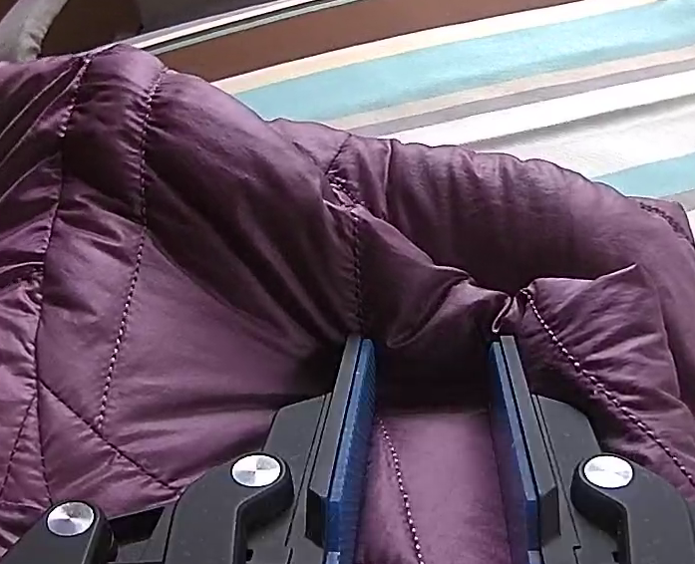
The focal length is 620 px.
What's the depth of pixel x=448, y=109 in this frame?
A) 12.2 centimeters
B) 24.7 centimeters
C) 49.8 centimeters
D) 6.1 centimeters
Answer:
B
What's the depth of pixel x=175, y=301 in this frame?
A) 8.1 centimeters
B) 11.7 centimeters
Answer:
B
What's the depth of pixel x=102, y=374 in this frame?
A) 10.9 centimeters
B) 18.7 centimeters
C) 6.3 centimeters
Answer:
A
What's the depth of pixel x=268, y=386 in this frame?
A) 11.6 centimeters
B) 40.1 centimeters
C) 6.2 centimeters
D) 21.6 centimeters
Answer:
A
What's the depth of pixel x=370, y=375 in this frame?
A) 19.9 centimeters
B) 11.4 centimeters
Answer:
B
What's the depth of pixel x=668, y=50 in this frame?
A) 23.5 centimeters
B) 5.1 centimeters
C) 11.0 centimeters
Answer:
A
